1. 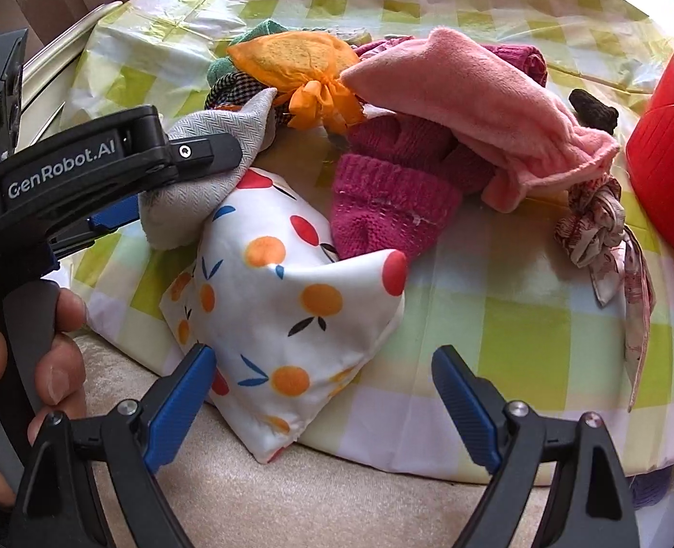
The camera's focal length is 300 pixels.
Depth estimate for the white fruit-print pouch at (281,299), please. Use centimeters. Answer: 9.8 cm
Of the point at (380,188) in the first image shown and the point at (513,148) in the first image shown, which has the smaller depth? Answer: the point at (513,148) in the first image shown
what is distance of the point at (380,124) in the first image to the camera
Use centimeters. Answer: 14.3 cm
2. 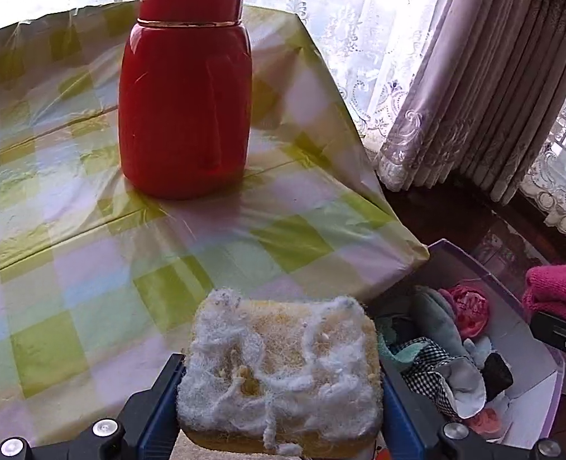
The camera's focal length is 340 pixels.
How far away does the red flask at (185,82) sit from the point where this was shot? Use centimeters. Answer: 25.1 cm
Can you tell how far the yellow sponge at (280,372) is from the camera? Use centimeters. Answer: 9.3 cm
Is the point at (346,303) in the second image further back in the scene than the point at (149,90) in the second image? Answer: no
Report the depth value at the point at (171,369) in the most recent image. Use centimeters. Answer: 9.8 cm
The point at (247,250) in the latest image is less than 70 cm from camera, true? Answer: yes
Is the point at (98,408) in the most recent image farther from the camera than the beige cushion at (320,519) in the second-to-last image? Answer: yes
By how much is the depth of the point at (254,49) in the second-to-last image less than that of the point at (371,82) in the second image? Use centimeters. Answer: 100.0 cm
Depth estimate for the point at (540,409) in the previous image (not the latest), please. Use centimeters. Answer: 11.1 cm
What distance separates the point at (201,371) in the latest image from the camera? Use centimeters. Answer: 9.2 cm
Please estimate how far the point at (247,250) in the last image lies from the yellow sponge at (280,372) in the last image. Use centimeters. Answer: 20.4 cm
